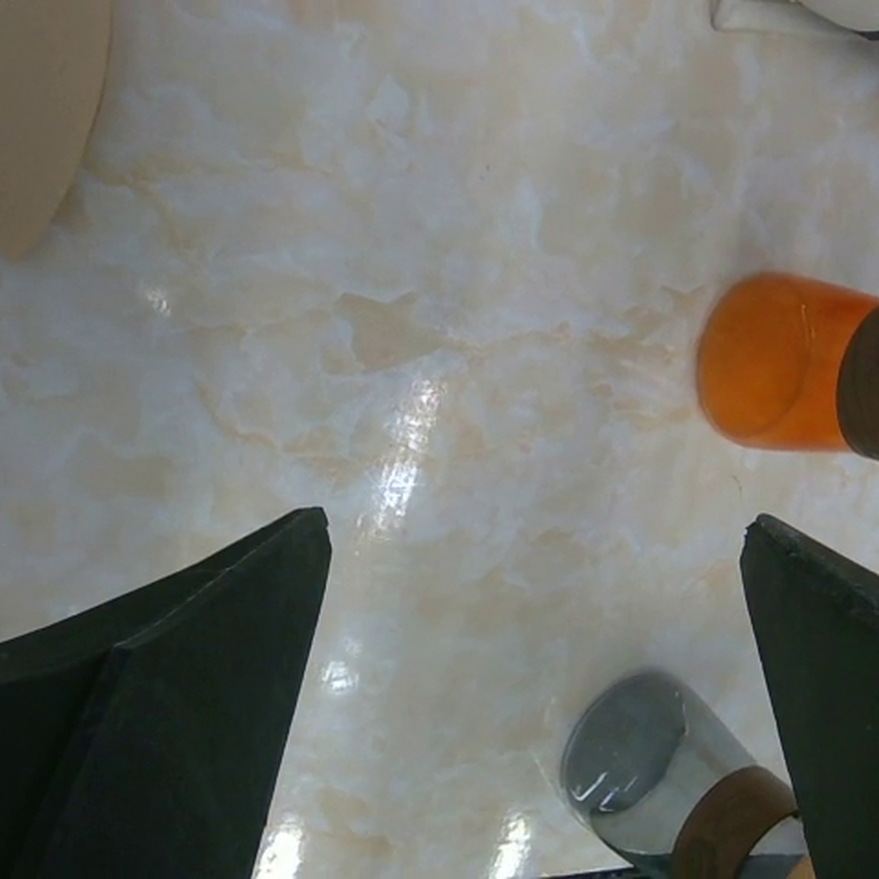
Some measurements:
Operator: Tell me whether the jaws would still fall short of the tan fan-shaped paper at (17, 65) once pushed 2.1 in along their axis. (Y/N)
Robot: Y
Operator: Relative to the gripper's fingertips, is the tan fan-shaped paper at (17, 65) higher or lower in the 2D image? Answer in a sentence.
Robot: The tan fan-shaped paper at (17, 65) is higher in the 2D image.
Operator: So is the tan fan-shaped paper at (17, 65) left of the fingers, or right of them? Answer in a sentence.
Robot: Measured against the claw, the tan fan-shaped paper at (17, 65) lies left.
